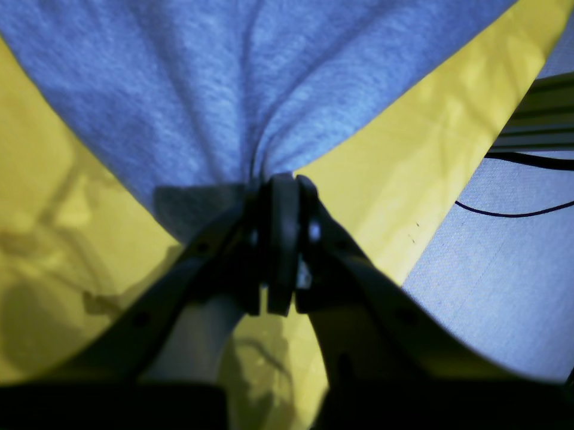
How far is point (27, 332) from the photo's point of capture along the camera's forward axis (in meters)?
0.210

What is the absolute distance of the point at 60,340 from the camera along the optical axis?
0.712ft

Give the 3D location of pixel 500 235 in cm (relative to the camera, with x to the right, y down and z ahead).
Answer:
(83.7, 7.9, 130.9)

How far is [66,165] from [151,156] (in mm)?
72

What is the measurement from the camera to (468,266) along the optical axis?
1295 millimetres

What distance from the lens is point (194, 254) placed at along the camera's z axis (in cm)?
8.8

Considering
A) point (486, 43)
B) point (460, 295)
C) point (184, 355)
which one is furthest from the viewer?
point (460, 295)

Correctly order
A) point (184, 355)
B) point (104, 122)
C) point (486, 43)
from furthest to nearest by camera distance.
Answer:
point (486, 43), point (104, 122), point (184, 355)

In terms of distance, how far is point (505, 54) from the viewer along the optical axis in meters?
0.278

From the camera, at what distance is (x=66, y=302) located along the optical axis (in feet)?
0.707

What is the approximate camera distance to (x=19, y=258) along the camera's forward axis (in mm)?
204

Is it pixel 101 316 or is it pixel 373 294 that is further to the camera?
pixel 101 316

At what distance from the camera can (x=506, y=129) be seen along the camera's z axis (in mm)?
375

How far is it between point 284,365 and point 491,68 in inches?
11.74

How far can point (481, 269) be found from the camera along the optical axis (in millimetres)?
1311

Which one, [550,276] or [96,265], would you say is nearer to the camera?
[96,265]

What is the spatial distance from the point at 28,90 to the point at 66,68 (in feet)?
0.104

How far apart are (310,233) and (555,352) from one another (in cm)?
189.6

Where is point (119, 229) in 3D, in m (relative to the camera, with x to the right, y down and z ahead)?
(-0.116, 0.010, 0.220)

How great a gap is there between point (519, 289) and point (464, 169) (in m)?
1.399

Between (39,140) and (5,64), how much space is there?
0.154ft

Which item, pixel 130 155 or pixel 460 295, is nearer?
pixel 130 155

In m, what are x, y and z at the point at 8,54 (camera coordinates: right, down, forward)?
(-0.168, -0.097, 0.187)
